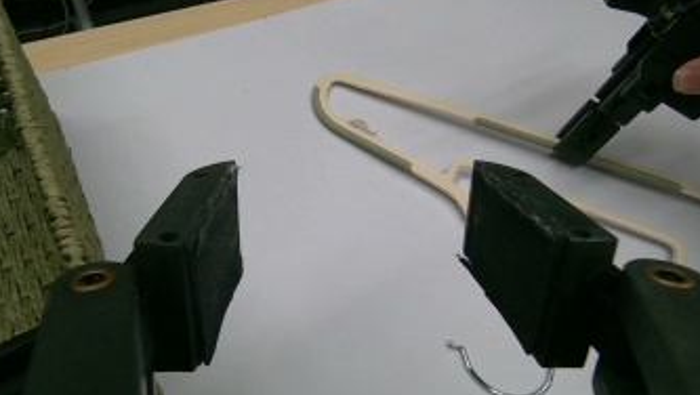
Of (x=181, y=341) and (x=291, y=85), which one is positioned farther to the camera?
(x=291, y=85)

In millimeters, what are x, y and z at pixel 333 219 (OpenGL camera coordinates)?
(-12, -15, -300)

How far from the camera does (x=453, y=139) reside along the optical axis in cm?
37.0

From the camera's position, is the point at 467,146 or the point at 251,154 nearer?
the point at 251,154

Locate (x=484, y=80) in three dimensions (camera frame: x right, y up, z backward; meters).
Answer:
(0.125, 0.109, -0.433)

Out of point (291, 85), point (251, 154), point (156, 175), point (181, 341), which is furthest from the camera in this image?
point (291, 85)

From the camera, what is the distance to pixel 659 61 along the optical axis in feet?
0.929

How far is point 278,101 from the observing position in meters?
0.382

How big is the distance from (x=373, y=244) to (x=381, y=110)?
5.56 inches

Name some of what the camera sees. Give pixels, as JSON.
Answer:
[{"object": "hanger", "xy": [406, 160]}]

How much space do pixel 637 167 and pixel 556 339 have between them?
1.112 ft

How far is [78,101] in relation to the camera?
35.8cm

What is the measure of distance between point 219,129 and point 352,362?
207mm

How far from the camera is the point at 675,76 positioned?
279mm

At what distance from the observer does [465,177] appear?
34.1 cm

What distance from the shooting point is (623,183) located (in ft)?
1.161

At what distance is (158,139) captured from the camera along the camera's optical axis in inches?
13.22

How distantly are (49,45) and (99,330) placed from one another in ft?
1.643
